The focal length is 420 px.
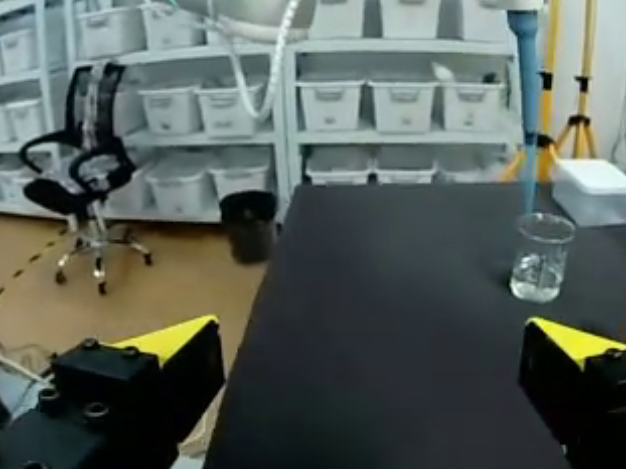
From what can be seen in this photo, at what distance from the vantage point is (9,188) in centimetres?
232.9

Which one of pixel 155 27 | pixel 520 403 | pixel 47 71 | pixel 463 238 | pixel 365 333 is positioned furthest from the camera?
pixel 47 71

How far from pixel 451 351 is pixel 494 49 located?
165.4cm

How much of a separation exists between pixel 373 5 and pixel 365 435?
71.01 inches

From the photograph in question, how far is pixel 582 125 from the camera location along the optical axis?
1722mm

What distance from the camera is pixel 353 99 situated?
178.5 centimetres

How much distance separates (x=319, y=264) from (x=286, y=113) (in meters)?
1.460

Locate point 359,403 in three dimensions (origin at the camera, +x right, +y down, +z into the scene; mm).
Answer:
(34, 141, 332)

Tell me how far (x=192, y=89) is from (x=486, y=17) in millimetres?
1368

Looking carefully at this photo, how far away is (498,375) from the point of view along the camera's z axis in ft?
1.104

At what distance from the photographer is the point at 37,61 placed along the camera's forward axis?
6.326 ft

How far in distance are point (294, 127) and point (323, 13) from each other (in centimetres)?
53.3

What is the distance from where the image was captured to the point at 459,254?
20.43 inches

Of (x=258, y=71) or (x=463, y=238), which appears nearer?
(x=463, y=238)

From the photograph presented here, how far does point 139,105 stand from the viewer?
2.006m

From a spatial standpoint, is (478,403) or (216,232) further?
(216,232)

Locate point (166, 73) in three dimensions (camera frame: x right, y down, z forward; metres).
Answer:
(-0.871, -0.887, 2.220)

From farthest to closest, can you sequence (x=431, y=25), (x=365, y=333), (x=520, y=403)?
(x=431, y=25) > (x=365, y=333) > (x=520, y=403)

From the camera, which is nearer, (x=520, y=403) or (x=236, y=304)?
(x=520, y=403)

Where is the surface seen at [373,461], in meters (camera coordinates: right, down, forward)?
(0.038, 0.169, 0.280)

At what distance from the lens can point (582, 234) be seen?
0.523 metres

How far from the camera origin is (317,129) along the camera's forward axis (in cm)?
189.3

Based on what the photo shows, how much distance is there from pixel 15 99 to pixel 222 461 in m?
3.135
